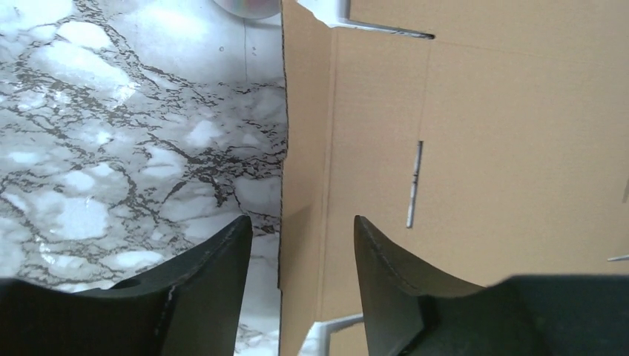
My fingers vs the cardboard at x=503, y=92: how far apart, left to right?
Just about 0.139m right.
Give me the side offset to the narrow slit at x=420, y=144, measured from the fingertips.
My estimate is 0.075m right.
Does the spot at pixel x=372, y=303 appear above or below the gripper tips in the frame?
In the frame, the spot at pixel x=372, y=303 is below the gripper tips.
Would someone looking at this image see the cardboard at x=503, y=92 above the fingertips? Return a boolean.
True.
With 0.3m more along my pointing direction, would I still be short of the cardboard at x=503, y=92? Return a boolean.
false
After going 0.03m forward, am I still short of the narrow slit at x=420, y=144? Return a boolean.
true
